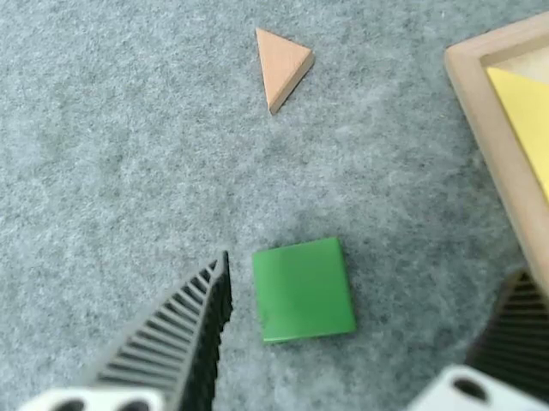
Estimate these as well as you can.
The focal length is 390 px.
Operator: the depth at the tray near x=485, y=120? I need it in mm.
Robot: about 140 mm
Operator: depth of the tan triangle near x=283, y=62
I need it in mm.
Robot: about 178 mm
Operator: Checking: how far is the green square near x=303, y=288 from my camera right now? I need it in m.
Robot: about 0.145 m
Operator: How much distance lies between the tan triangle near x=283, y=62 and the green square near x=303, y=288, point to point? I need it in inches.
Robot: about 4.1 in
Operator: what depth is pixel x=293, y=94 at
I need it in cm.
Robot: about 17.8 cm
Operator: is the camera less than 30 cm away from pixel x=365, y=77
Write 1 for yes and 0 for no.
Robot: 1
